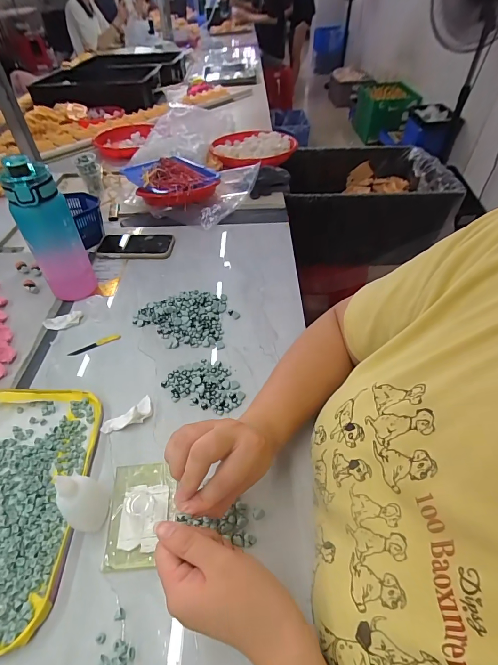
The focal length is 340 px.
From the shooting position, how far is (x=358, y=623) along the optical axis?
19.5cm

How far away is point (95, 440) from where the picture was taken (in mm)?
388

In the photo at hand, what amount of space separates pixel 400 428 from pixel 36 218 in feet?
1.796

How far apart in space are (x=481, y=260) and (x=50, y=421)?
1.541ft

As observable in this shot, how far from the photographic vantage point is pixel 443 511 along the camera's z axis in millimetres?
191

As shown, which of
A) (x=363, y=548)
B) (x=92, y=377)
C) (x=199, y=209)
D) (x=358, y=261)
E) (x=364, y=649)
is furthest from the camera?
(x=358, y=261)

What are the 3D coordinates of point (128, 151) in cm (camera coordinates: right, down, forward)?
(-38.3, -54.7, 112.1)

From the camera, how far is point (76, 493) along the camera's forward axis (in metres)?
0.287

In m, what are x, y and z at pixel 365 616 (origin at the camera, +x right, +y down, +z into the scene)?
(0.072, 0.178, 0.195)

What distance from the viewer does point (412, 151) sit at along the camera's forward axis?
1373 millimetres

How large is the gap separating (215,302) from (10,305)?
36.3cm

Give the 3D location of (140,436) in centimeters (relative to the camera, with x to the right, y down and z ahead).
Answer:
(-13.9, 13.3, 40.5)

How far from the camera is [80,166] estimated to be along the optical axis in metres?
0.895

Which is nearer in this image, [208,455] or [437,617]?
[437,617]

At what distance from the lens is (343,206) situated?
42.72 inches

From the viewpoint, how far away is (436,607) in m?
0.171

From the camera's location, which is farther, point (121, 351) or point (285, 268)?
point (285, 268)

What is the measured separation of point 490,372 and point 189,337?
394 millimetres

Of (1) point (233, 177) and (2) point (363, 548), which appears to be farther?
(1) point (233, 177)

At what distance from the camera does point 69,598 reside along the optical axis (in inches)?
10.76

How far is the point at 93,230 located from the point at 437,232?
1.025 m

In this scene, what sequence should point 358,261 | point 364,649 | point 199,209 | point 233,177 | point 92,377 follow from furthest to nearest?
1. point 358,261
2. point 233,177
3. point 199,209
4. point 92,377
5. point 364,649

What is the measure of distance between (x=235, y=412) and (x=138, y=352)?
0.611 feet
